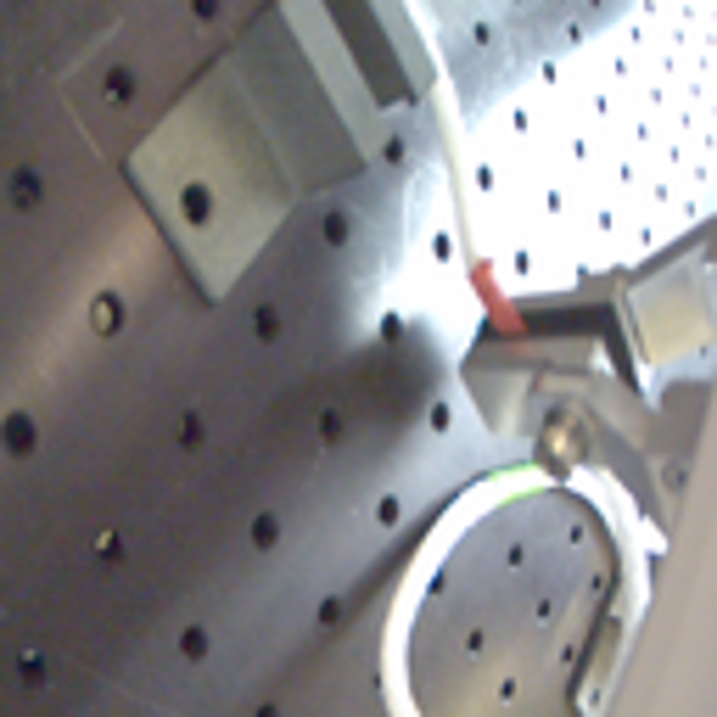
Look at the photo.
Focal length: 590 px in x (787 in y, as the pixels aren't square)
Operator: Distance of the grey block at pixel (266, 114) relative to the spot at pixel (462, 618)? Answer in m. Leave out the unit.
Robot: 0.112
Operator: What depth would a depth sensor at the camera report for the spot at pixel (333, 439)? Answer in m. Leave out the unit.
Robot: 0.135
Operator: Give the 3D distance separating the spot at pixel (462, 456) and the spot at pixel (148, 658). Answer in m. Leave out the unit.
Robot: 0.089
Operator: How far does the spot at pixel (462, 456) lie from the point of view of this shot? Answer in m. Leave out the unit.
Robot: 0.156
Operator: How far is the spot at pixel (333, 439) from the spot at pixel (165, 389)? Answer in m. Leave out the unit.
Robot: 0.041
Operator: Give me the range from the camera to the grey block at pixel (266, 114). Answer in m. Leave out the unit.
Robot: 0.112
